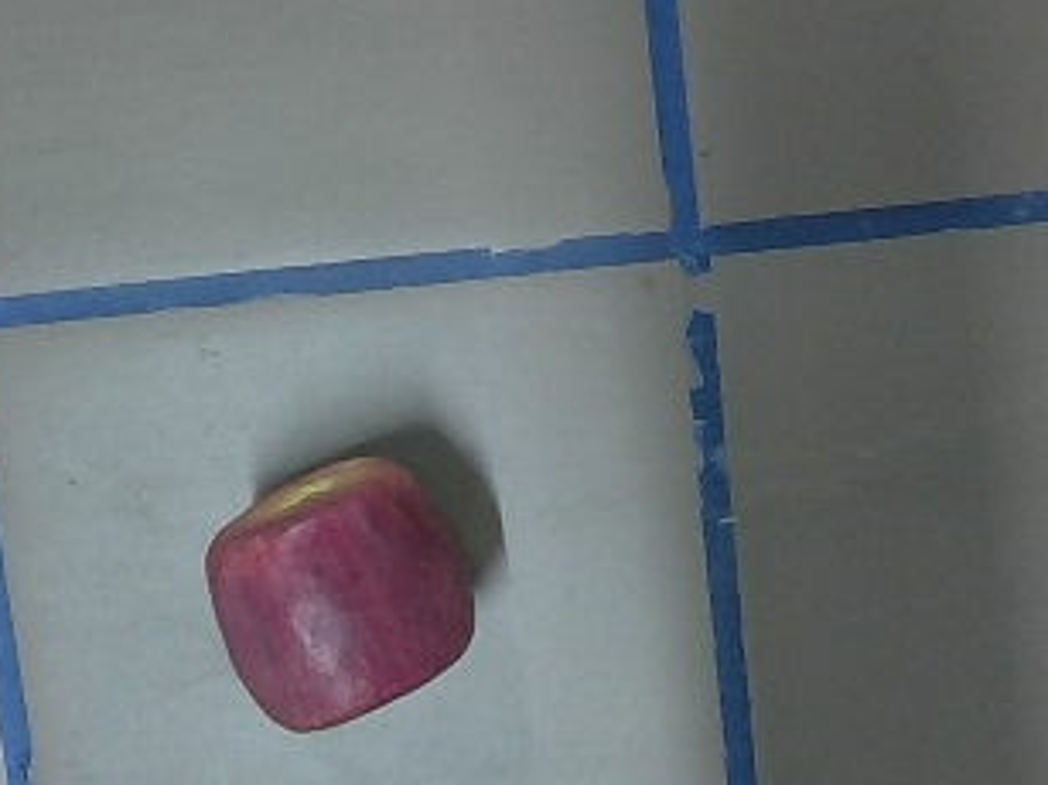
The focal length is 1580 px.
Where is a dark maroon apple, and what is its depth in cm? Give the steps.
Position in the image: (339, 578)
Endpoints: (229, 647), (452, 535)
Size in pixels = sqrt((452 - 229)^2 + (647 - 535)^2) = 250 px
Physical size: about 7.2 cm
Distance = focal length * physical size / size in pixels = 1580 * 7.2 / 250 = 45.5 cm
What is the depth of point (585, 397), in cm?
50.7
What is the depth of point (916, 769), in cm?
52.2
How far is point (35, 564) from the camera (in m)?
0.523
